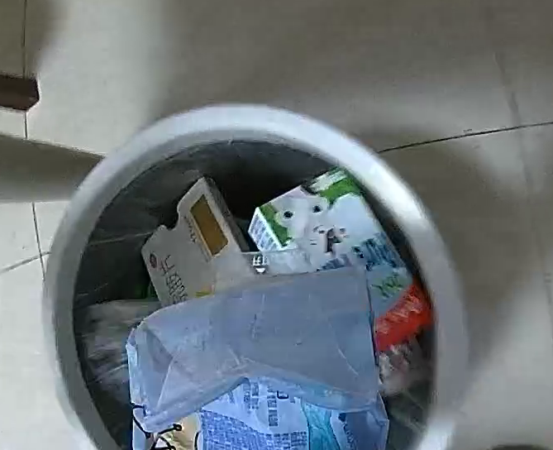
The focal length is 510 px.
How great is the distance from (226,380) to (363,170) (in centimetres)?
13.7

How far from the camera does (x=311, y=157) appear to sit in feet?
0.88

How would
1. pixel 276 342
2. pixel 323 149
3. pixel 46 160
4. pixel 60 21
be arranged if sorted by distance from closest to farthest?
pixel 276 342 < pixel 323 149 < pixel 46 160 < pixel 60 21

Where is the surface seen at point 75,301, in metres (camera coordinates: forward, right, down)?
(0.309, -0.131, 0.043)

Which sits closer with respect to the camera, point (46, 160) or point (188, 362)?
point (188, 362)

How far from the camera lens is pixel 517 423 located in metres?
0.45

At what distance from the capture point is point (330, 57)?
52.0 cm

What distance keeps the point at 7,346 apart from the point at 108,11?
1.599ft

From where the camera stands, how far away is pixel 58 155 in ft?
1.38

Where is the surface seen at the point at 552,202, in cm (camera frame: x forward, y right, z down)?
(44.3, 26.3, -3.2)

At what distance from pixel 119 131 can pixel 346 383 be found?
55.5 centimetres

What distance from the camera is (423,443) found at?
0.22 meters

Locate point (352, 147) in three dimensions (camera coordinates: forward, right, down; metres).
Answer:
(0.233, 0.034, -0.036)

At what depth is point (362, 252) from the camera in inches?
9.15

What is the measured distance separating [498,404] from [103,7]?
2.263 feet

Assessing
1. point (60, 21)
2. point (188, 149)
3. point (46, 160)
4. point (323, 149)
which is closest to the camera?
point (323, 149)

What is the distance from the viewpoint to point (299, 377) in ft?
0.39

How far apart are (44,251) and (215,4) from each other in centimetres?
38.0

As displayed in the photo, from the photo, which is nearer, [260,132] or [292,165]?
[260,132]

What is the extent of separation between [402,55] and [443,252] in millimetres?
339

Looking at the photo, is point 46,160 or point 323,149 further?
point 46,160

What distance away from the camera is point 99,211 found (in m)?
0.29

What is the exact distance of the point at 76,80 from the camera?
0.63 meters
